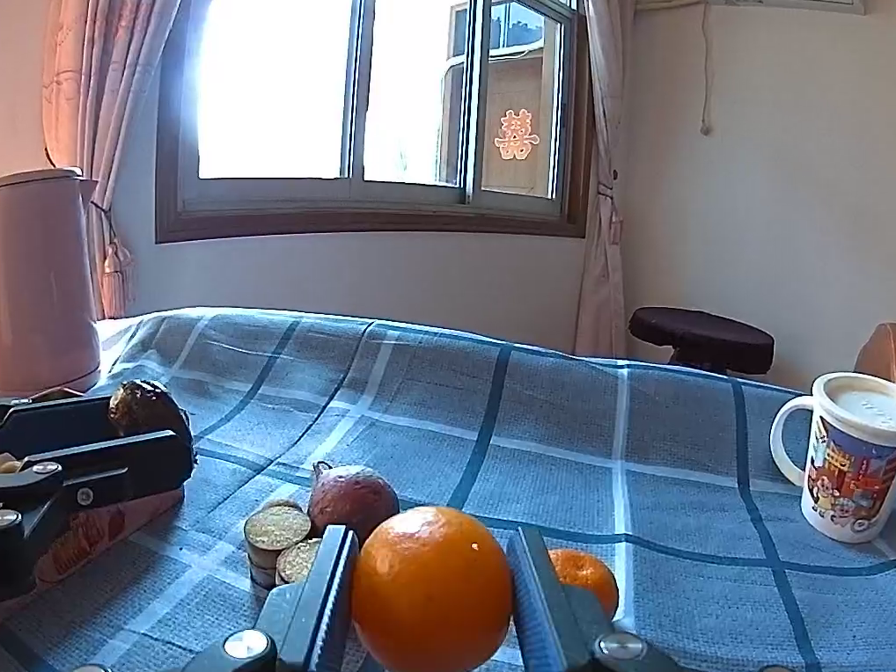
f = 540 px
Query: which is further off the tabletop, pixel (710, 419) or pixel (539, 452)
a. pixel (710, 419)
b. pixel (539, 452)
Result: a
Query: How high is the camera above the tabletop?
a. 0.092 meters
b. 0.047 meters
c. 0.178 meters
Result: c
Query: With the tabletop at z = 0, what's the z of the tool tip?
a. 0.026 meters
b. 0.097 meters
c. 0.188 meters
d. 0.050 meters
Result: b
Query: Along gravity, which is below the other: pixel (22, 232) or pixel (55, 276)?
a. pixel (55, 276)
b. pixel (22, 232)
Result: a
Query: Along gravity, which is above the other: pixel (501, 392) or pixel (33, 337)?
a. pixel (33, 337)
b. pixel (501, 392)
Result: a
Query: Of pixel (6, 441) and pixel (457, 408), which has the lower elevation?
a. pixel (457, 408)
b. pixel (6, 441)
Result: a
